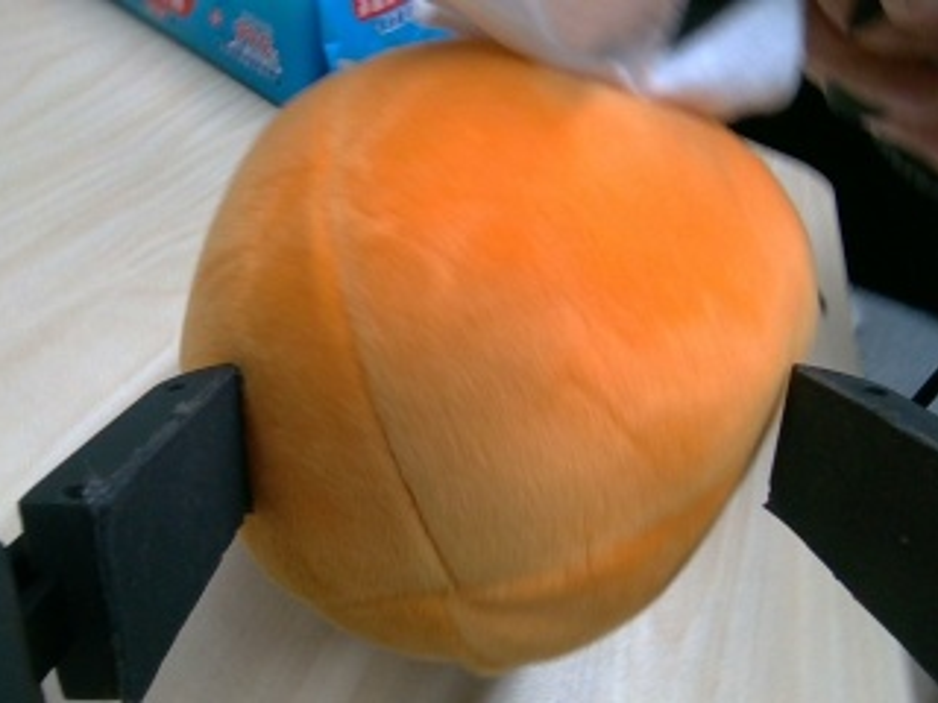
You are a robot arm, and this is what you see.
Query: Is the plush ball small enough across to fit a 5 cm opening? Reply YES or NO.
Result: NO
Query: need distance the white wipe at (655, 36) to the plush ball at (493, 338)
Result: 5.8 cm
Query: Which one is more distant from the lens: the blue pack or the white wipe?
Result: the blue pack
